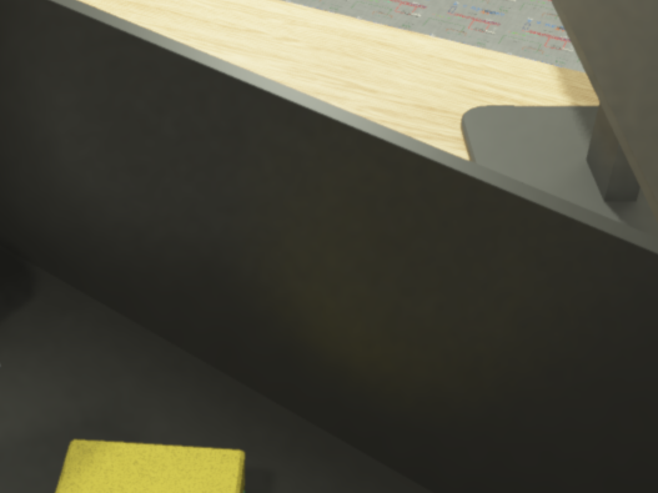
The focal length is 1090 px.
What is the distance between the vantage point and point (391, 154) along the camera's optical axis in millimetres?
501

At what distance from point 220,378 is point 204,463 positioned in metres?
0.10

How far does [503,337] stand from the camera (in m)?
0.52

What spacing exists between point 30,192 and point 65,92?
0.10 metres

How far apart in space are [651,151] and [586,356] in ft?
0.82

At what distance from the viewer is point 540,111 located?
0.92m

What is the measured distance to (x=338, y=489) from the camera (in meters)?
0.61

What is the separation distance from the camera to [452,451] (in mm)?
586

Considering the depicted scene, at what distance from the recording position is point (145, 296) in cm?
68.6

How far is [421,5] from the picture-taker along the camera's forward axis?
2551 mm

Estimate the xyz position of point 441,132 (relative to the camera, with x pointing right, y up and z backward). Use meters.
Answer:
(0.093, 0.094, -0.904)

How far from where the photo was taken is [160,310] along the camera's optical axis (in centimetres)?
68.4

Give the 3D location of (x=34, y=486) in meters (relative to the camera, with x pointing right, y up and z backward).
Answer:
(-0.164, -0.134, -0.605)

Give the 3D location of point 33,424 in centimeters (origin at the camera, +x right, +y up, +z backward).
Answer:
(-17.4, -10.5, -63.9)

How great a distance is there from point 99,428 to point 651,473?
313 millimetres

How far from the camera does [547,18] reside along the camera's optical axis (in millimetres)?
2530
